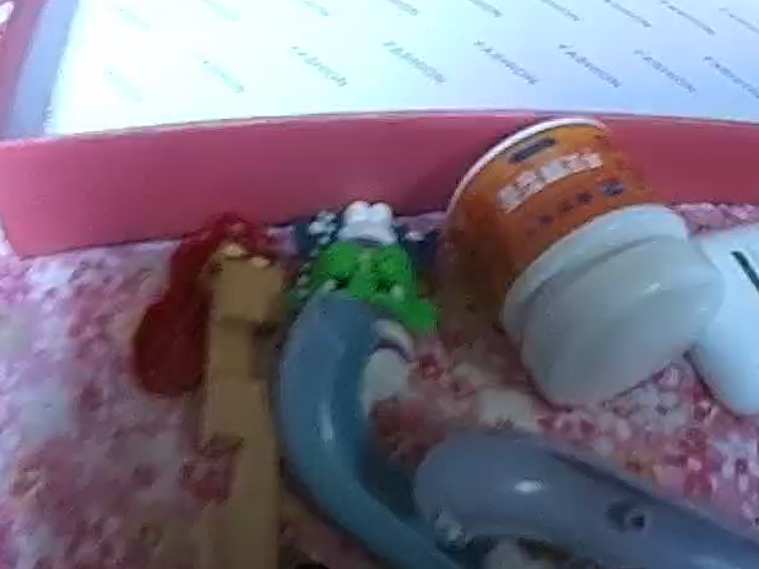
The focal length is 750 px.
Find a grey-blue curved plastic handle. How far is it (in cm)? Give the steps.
Pixel: (484, 483)
Opposite edges: (595, 563), (626, 474)
Span in the image = √((626 - 595)² + (563 - 474)²) = 94 px
True span ≈ 1.5 cm
Distance = focal length · true span / span in the image = 750 · 1.5 / 94 = 12.0 cm
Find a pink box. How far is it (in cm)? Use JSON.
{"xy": [362, 134], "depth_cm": 14.0}
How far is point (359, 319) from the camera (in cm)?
13.3
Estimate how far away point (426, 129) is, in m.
0.14
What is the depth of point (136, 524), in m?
0.12
